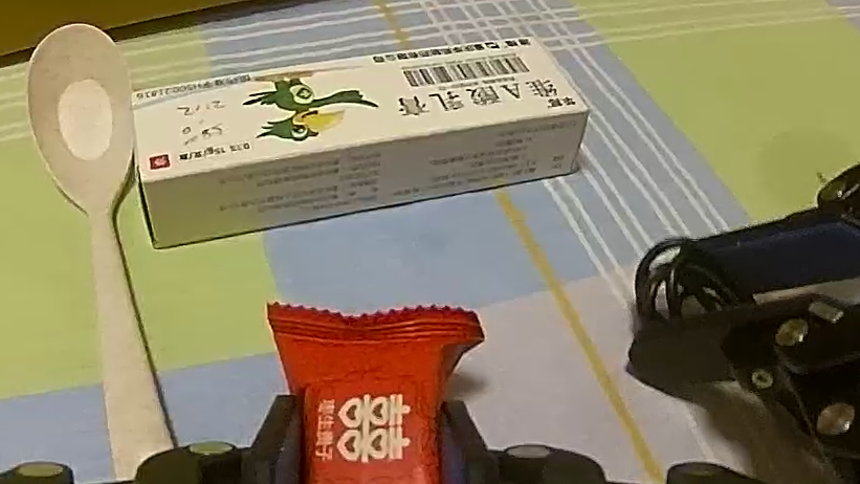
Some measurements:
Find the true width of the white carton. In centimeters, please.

I'd put it at 4.4 cm.

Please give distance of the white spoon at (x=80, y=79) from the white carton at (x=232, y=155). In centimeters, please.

Approximately 7.6 cm.

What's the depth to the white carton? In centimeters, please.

About 19.4 cm from the camera.

